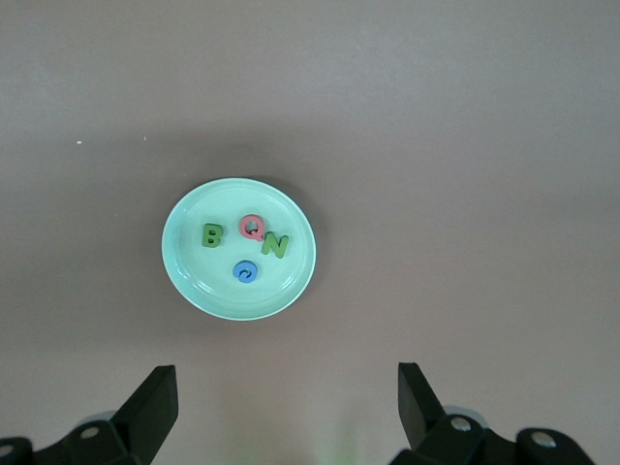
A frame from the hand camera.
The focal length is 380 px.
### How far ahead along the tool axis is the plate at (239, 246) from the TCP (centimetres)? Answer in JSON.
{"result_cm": 34.5}

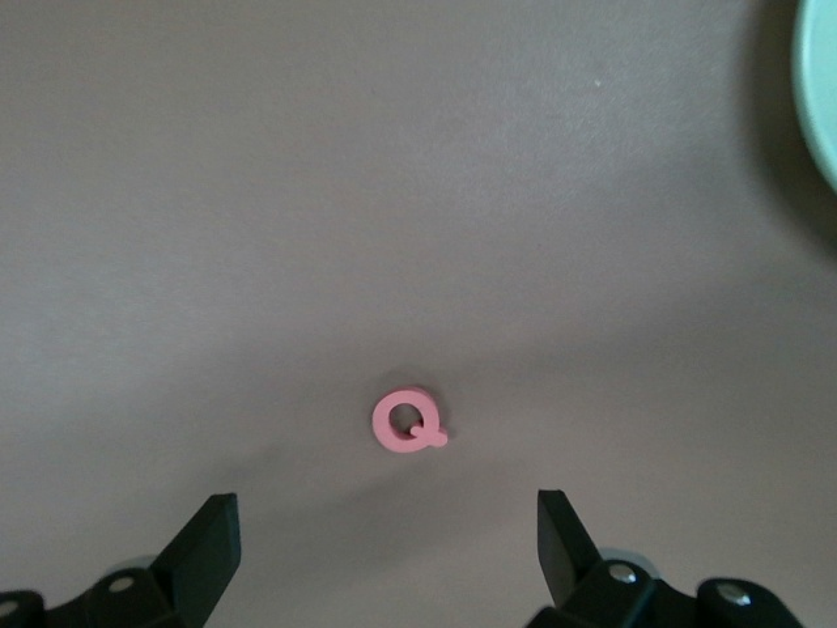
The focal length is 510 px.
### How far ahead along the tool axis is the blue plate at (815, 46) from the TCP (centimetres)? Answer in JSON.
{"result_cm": 7.4}

